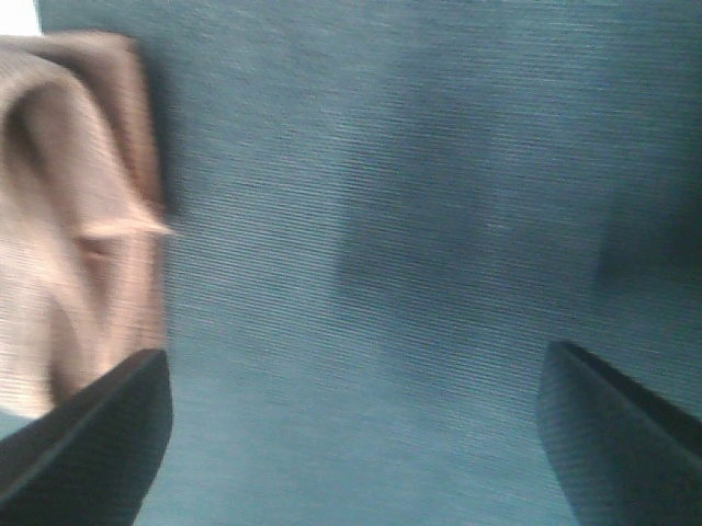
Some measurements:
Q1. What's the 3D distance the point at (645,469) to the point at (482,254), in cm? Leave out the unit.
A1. 9.0

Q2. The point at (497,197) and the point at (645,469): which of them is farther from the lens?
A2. point at (497,197)

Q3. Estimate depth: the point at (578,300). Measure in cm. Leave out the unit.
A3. 16.1

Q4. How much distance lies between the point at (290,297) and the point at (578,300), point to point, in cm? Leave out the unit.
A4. 9.2

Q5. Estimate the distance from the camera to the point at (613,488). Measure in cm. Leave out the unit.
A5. 9.2

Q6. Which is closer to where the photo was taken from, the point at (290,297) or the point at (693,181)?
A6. point at (693,181)

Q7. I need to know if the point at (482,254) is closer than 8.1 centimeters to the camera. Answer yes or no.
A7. No.

